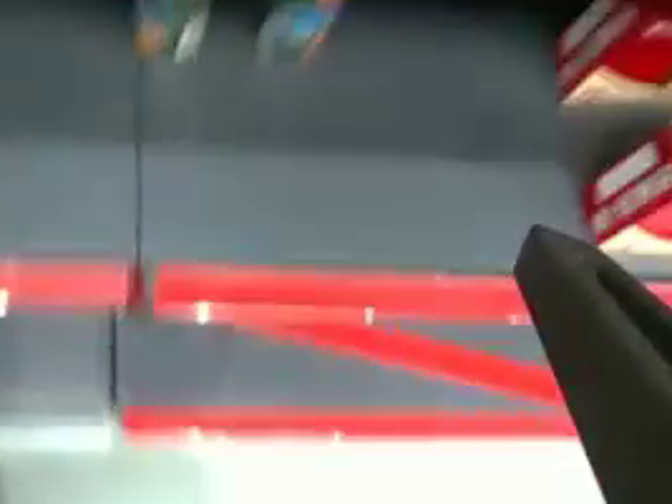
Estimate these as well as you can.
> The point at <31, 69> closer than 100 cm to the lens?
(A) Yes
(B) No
A
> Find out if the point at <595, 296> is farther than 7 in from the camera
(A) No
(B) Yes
A
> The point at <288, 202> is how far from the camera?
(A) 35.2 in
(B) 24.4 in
B
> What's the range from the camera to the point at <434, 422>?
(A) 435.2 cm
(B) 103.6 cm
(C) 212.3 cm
B
